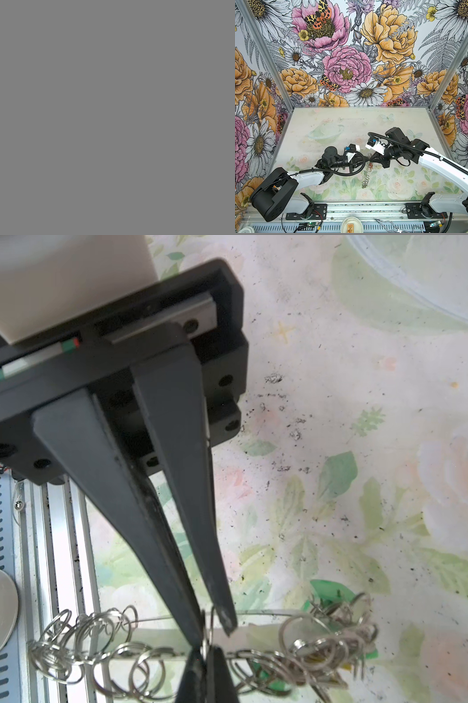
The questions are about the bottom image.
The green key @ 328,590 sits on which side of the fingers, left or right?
right
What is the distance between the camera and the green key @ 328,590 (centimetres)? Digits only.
25.8
